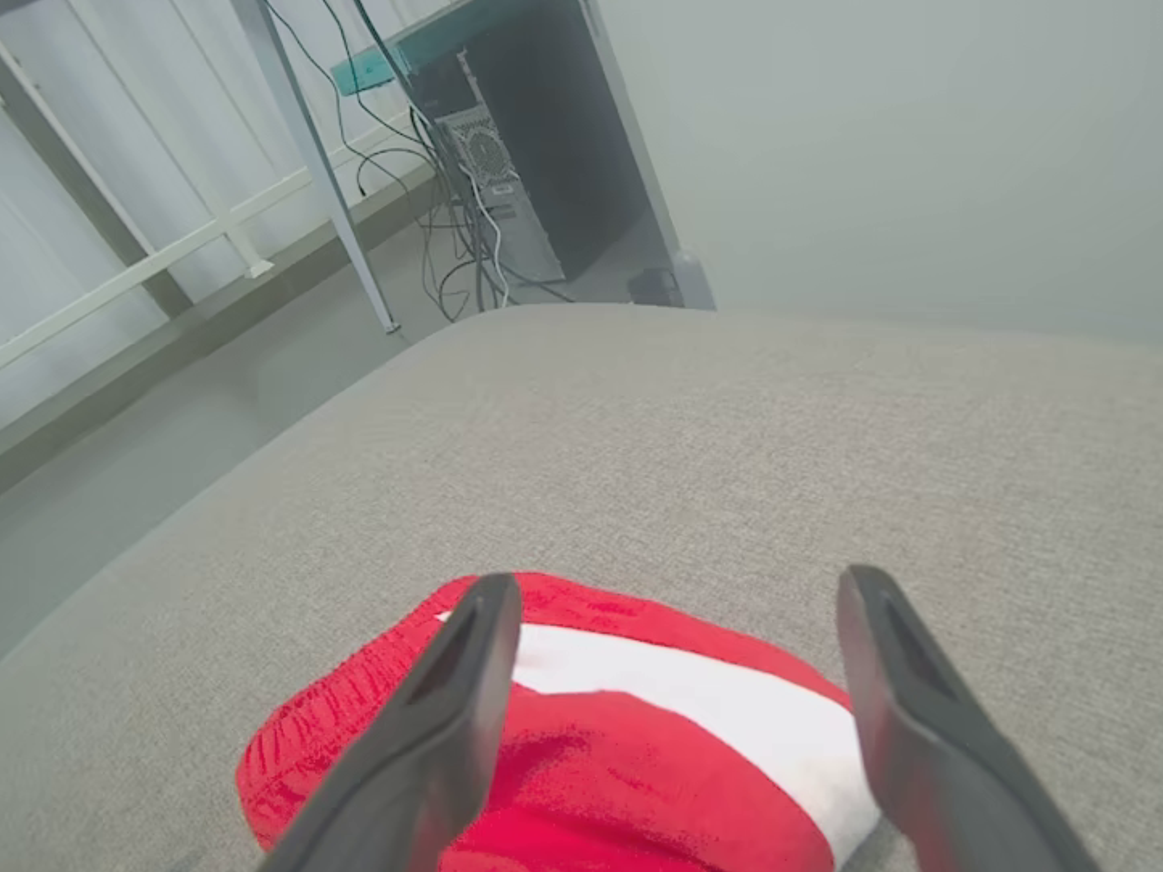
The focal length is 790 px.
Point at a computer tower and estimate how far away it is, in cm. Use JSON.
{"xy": [515, 95], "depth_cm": 110.0}
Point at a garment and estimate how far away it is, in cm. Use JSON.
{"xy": [679, 811], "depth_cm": 18.2}
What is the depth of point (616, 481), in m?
0.379
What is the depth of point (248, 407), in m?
1.433
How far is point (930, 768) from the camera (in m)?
0.076
